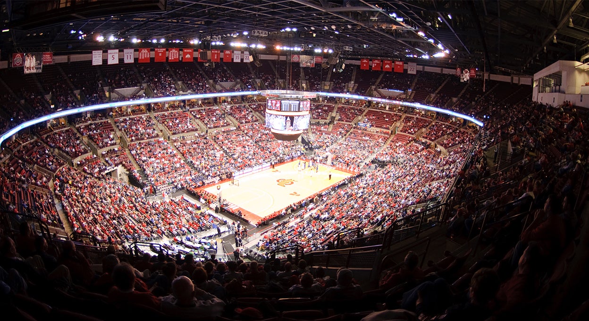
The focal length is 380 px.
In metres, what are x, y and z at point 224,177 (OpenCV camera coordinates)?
(-7.16, 1.77, 38.59)

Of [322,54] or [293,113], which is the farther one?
[322,54]

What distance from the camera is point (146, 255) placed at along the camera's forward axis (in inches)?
386

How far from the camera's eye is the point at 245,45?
5175 centimetres

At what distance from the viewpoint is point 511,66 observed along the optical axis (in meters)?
29.8

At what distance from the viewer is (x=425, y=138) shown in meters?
44.4

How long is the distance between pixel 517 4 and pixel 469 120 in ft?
95.0

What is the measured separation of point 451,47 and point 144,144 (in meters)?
29.8

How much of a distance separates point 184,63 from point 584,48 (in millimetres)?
45169

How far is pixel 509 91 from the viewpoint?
123 ft

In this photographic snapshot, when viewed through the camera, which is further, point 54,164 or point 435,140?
point 435,140

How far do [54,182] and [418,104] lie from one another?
4156 centimetres

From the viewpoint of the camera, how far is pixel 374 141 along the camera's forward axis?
1901 inches

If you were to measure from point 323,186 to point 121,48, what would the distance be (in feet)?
86.3

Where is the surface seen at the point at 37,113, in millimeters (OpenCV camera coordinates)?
(-20808, -3809, 30422)

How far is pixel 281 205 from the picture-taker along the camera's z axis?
108ft

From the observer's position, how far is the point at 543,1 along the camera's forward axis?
45.9 ft

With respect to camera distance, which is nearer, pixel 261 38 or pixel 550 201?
pixel 550 201

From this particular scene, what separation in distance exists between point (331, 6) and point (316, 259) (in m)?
15.5

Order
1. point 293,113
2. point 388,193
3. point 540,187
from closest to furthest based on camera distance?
point 540,187
point 388,193
point 293,113

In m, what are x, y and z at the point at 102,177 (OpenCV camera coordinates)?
(-15.59, 1.36, 30.48)

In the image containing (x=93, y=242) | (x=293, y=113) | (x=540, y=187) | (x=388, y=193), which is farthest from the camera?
(x=293, y=113)

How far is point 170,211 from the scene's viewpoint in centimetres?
2722
